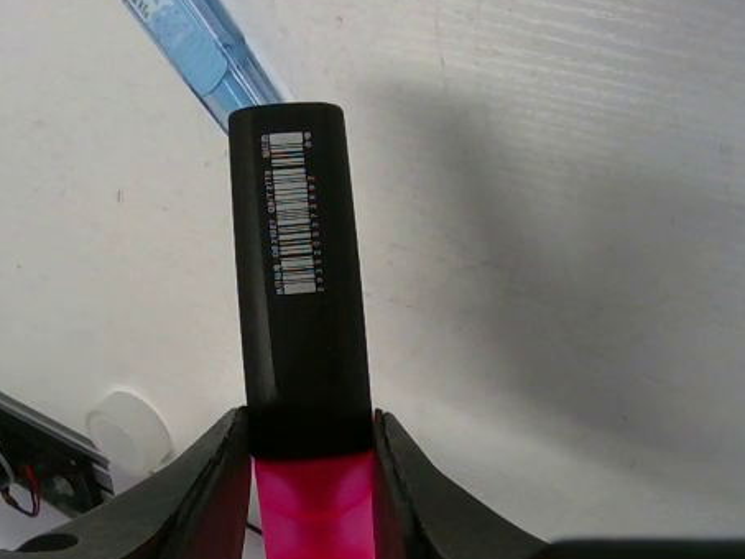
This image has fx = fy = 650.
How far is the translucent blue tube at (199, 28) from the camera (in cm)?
21.9
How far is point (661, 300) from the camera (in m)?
0.20
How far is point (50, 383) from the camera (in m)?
0.42
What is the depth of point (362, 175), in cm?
22.2
